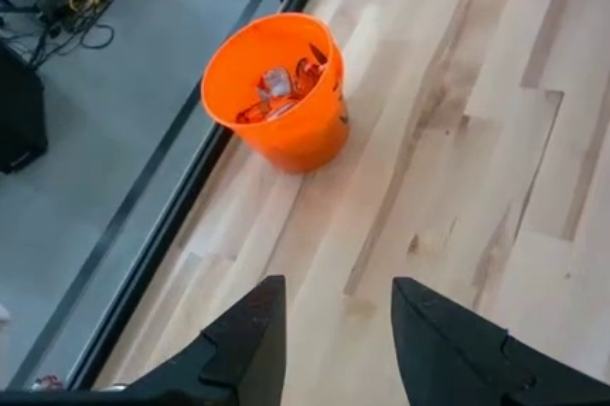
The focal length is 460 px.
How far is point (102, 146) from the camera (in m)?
2.096
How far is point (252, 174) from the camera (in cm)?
55.8
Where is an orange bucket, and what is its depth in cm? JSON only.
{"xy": [299, 139], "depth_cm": 46.5}
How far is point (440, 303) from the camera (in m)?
0.089
